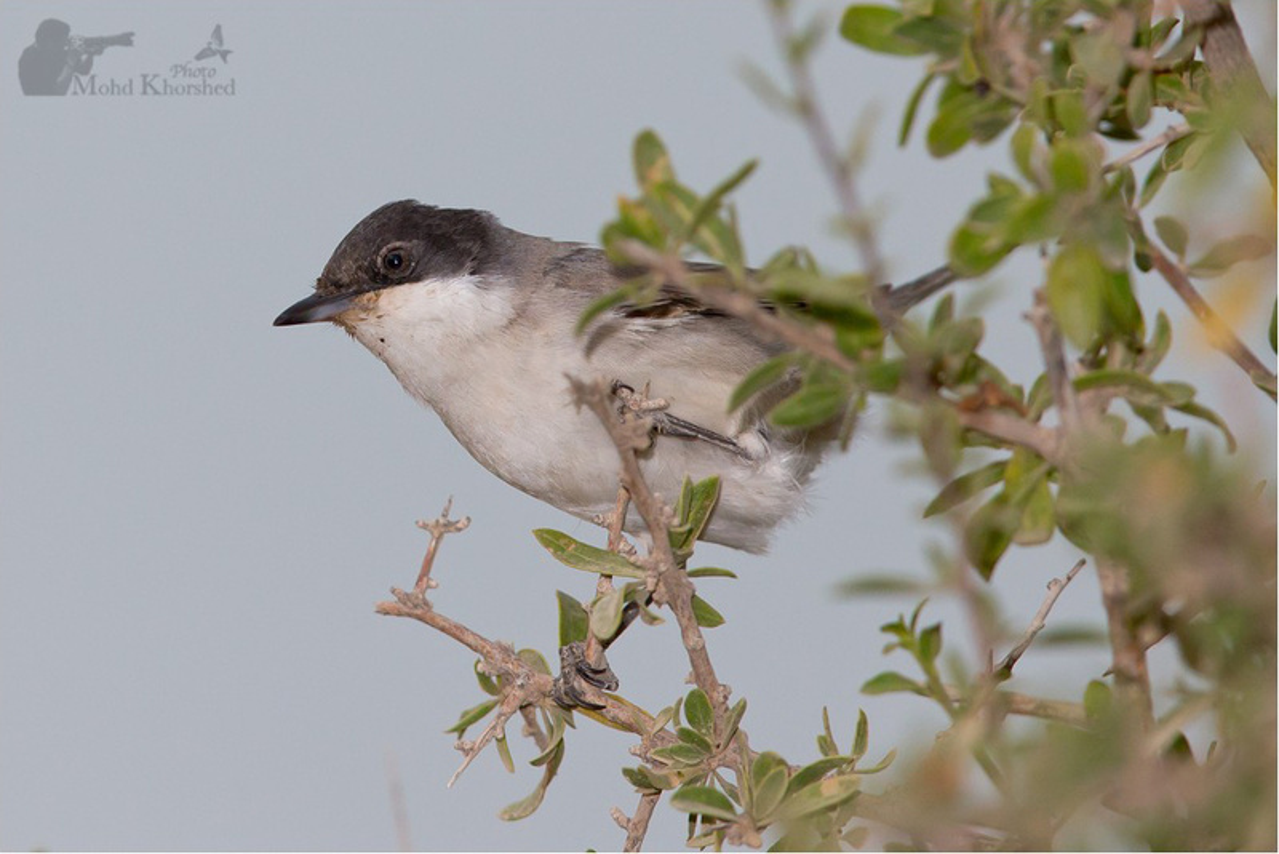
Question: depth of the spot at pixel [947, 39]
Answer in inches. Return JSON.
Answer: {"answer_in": 9.0}

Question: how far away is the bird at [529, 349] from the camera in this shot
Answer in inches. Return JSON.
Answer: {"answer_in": 14.2}

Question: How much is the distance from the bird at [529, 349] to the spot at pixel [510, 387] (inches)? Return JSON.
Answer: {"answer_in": 0.3}

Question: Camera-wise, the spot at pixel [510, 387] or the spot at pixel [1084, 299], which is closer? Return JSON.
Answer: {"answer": "spot at pixel [1084, 299]"}

